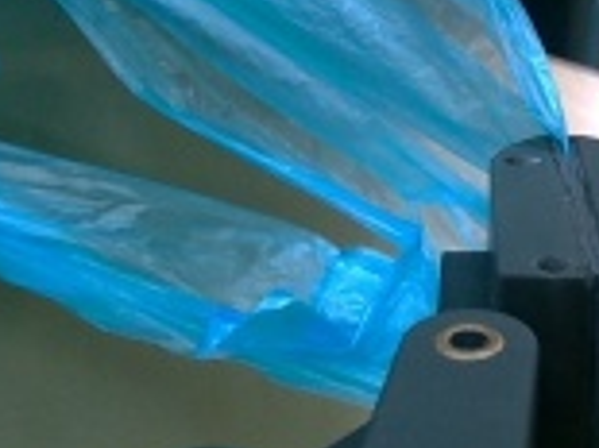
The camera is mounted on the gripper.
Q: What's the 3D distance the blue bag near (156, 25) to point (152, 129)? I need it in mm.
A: 25mm.
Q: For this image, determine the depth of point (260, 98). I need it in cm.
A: 12.7cm.
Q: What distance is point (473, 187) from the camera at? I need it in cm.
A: 12.2cm.
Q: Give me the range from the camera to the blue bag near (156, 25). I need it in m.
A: 0.124m.
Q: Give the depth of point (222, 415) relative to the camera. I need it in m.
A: 0.214m.
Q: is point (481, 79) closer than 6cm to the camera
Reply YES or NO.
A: NO.
